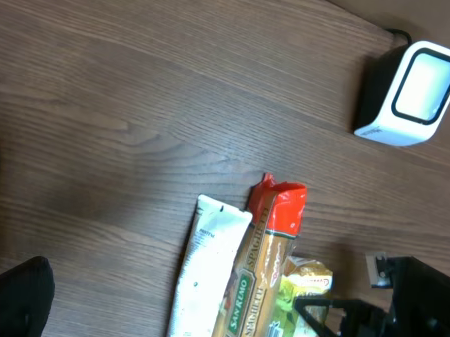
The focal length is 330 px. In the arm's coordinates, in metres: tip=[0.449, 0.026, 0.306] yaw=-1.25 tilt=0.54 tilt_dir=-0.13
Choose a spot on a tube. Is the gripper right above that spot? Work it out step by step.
Tube: pixel (220, 224)
Spot straight below the gripper: (153, 193)
Gap right in the image ≈ 0.075 m
Gap up in the image ≈ -0.033 m
Image right, in the arm's axes = (cos(yaw), sin(yaw)) = (cos(-1.25), sin(-1.25)) = (0.315, -0.949)
Image up, in the arm's axes = (-sin(yaw), cos(yaw)) = (0.949, 0.315)
Move = gap right × image right + gap up × image up = 0.075 × (0.315, -0.949) + (-0.033) × (0.949, 0.315) = (-0.008, -0.082) m
Goal = tip + move = (0.449, 0.026) + (-0.008, -0.082) = (0.441, -0.056) m
Length of the move = √((-0.008)² + (-0.082)²) = 0.082 m
Lined up (within 0.02 m)? 0.082 ≥ 0.02, so no
